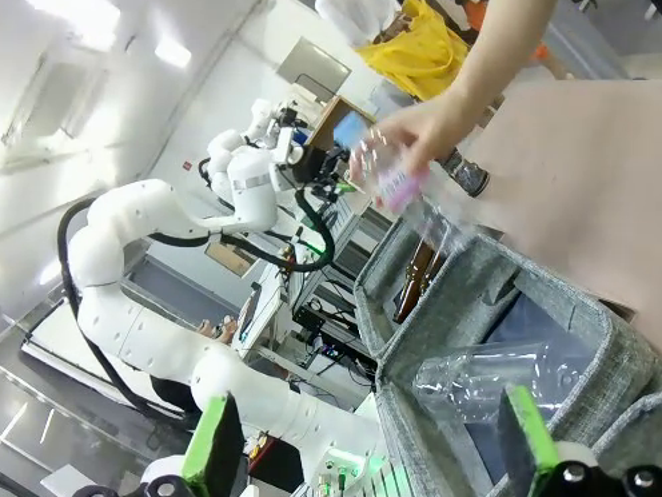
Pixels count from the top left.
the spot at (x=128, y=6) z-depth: 2.89 m
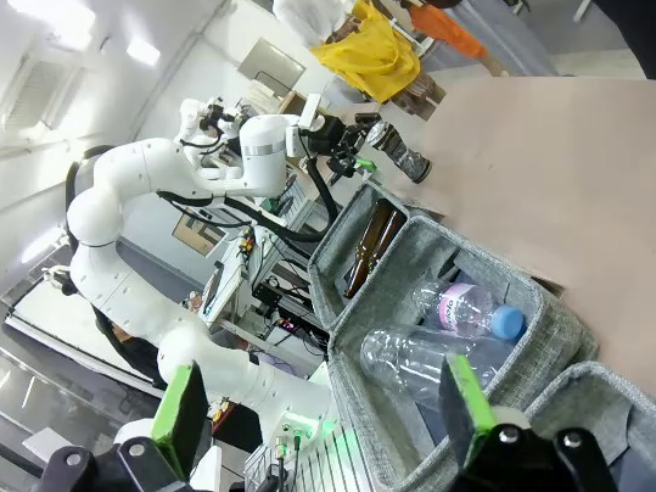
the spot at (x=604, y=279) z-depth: 0.37 m
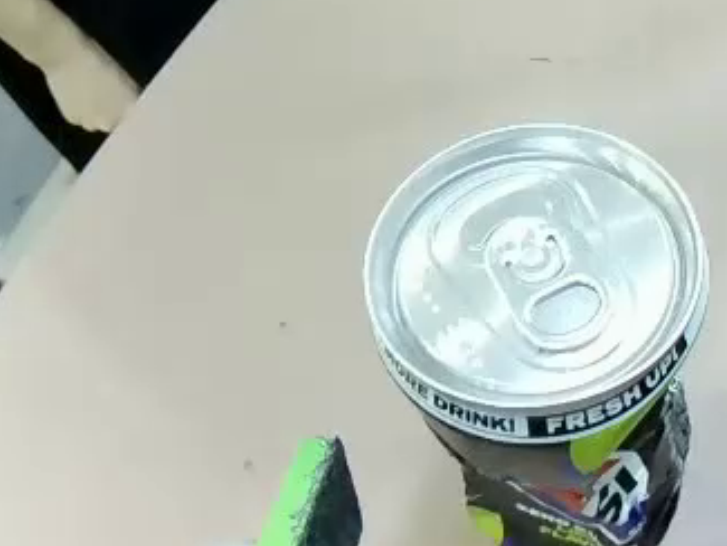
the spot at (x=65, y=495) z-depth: 0.27 m
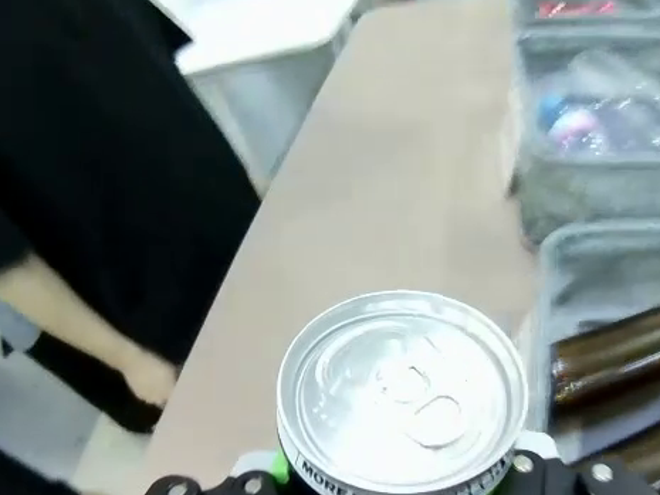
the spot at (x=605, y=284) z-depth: 0.37 m
